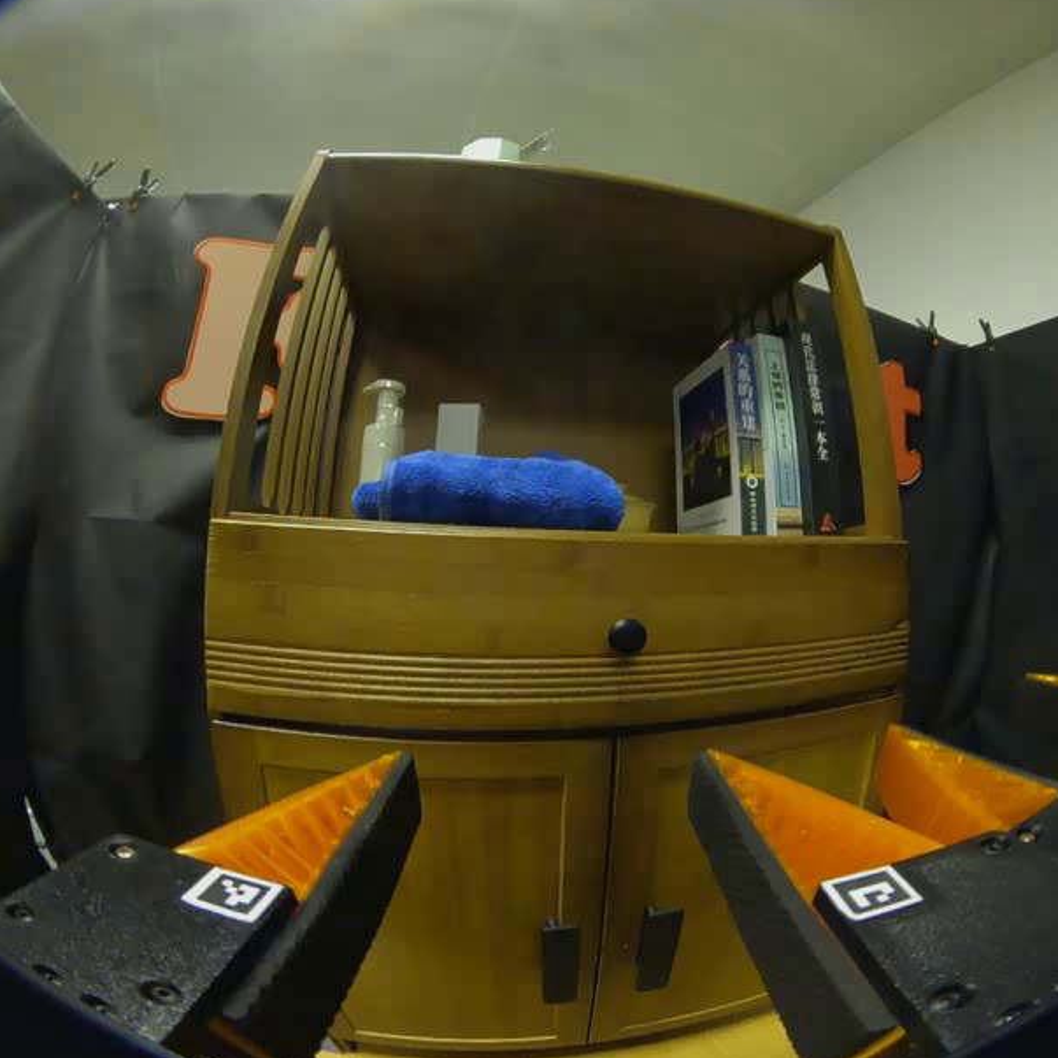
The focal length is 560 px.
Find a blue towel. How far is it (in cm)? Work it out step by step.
Location: (548, 490)
Endpoints: (388, 485), (621, 494)
Apparent size = sqrt((621 - 388)**2 + (494 - 485)**2) = 233 px
Physical size ~ 16.4 cm
Depth = focal length * physical size / apparent size = 560 * 16.4 / 233 = 39.4 cm
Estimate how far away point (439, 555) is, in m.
0.329
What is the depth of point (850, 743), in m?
0.362
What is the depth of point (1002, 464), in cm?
84.4
